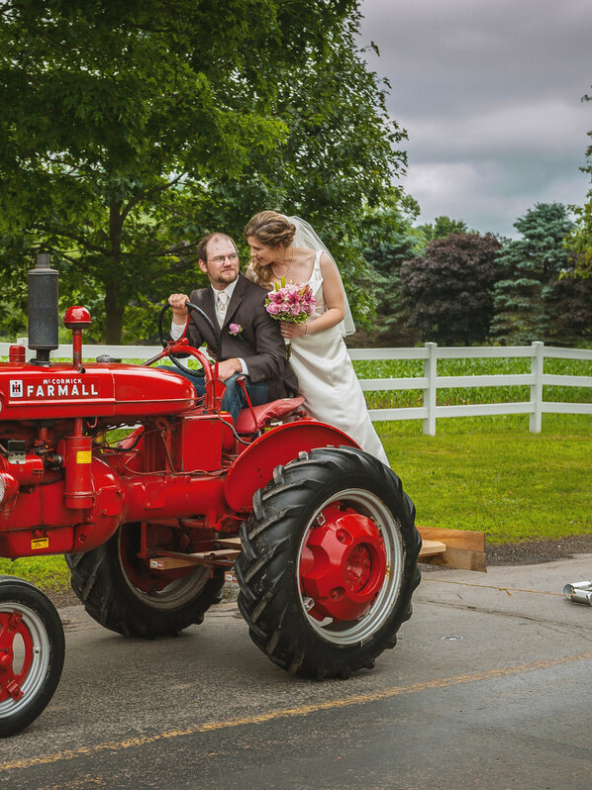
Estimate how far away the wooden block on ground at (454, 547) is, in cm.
620.3
